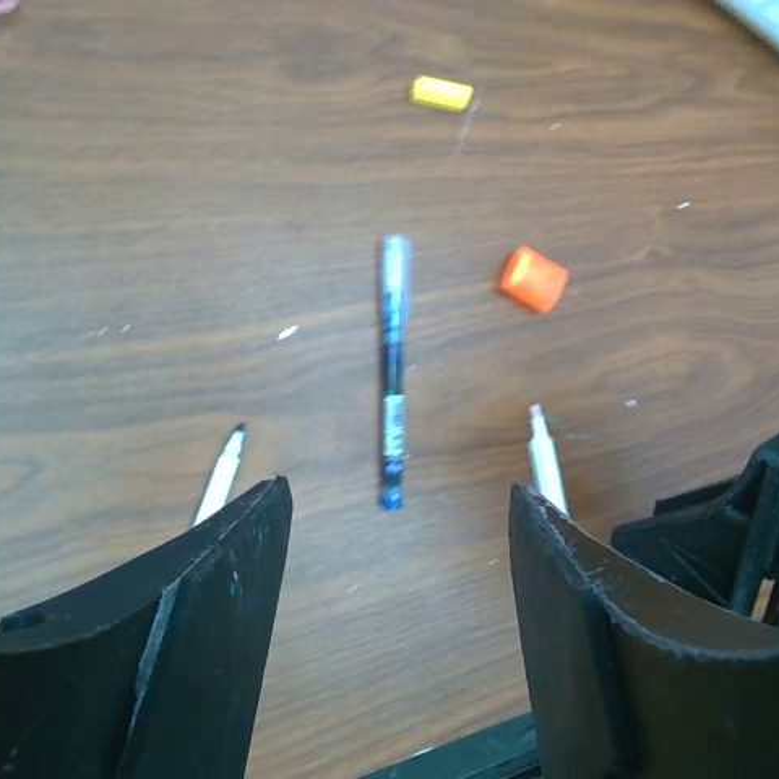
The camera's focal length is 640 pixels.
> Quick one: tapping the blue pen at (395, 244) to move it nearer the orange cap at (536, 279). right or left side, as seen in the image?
left
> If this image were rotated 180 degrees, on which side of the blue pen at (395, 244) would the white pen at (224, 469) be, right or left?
right
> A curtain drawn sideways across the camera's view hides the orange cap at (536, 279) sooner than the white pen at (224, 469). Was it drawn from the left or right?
right
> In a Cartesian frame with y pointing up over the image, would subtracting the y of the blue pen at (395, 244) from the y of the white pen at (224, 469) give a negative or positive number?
negative
